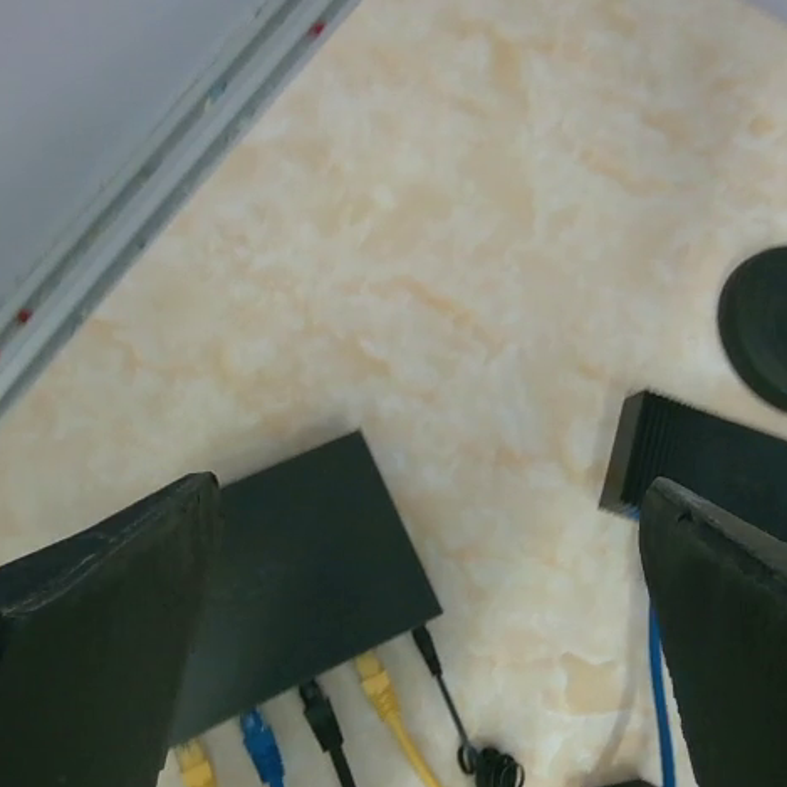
Prompt: Would the hand remain short of the black connector near (319, 714) following a 62 mm forward move along its axis?
Response: No.

Prompt: What's the sideways correction so the jaws line up with the black connector near (319, 714)? A rough figure will do.
Response: 48 mm left.

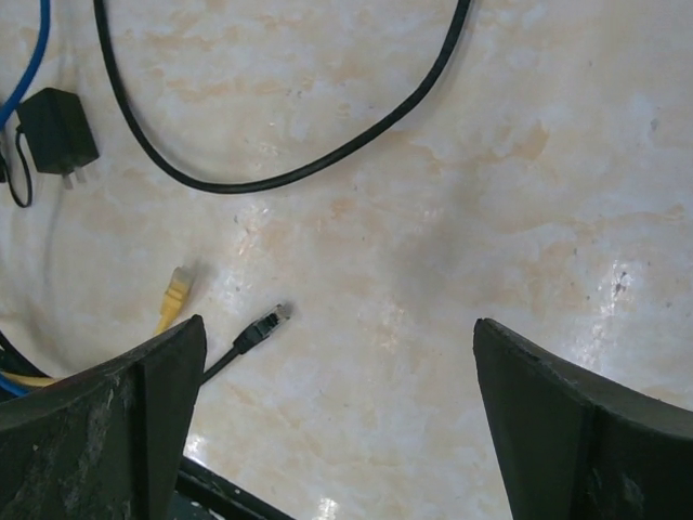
Prompt: Would the hand remain short of the black connector near (52, 116) following a 400 mm forward move along its axis?
Response: No.

Prompt: What's the sideways correction so the jaws line up with the black connector near (52, 116)? A rough figure will do.
Response: 196 mm left.

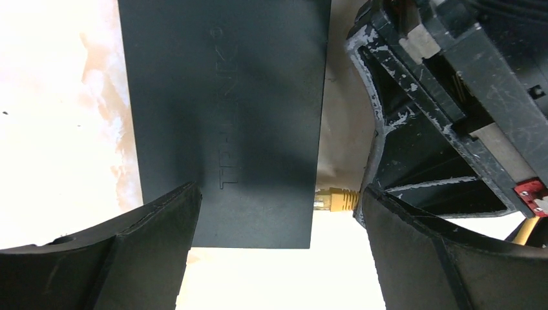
Prompt: What's the sideways correction so the jaws line up with the yellow plug near (333, 199)? A rough figure will do.
Response: 34 mm right.

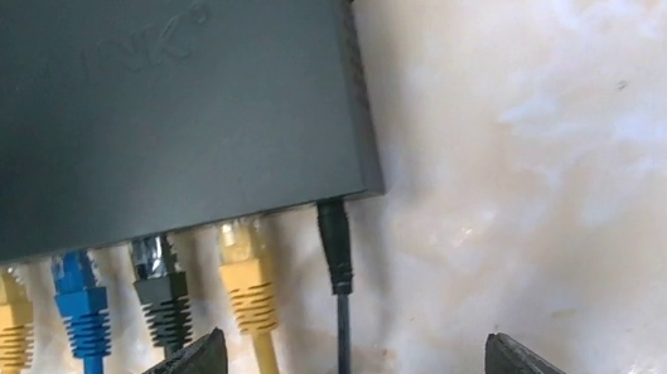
Prompt: What's the sideways correction so the jaws line up with the yellow plug near (6, 316)? A rough figure will do.
Response: 115 mm left.

